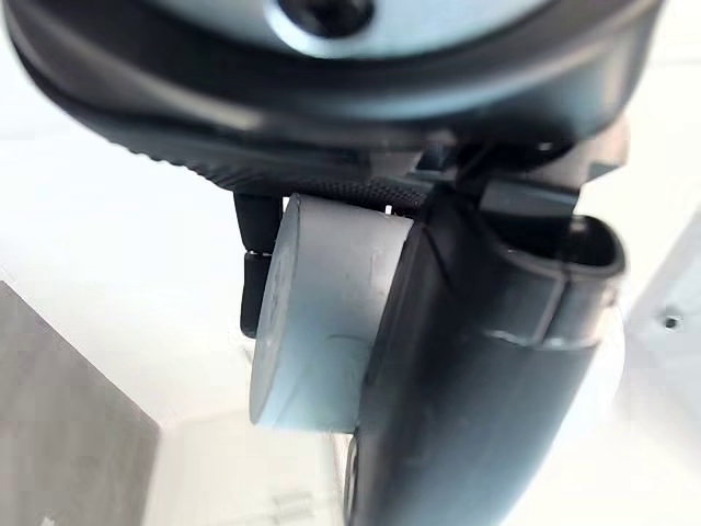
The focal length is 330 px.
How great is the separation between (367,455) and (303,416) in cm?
2.3

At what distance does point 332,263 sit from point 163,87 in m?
0.054

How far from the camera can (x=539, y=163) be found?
54mm

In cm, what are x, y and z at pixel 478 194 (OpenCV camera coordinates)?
(1.8, -1.3, 5.4)

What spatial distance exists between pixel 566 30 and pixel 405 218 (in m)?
0.067

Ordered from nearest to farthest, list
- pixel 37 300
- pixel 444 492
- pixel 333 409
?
1. pixel 444 492
2. pixel 333 409
3. pixel 37 300

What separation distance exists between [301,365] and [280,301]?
1.9cm

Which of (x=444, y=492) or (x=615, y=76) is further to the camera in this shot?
(x=444, y=492)

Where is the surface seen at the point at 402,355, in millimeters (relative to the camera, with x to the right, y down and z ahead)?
(7, 16, 66)

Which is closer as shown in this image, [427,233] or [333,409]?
[427,233]

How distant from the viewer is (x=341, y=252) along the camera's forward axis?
9.2 cm

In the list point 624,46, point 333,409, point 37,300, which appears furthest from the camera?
point 37,300

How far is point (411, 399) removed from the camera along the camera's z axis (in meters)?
0.064

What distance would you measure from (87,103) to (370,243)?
65mm

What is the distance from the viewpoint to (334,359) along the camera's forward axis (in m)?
0.088

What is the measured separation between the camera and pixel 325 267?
3.52 inches

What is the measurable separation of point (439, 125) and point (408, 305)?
0.032 metres

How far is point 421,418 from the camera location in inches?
2.47

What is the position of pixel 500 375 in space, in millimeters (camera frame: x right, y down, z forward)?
(22, 16, 54)

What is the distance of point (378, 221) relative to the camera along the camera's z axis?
10.0 centimetres

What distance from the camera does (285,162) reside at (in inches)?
2.20

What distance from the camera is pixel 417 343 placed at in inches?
2.43
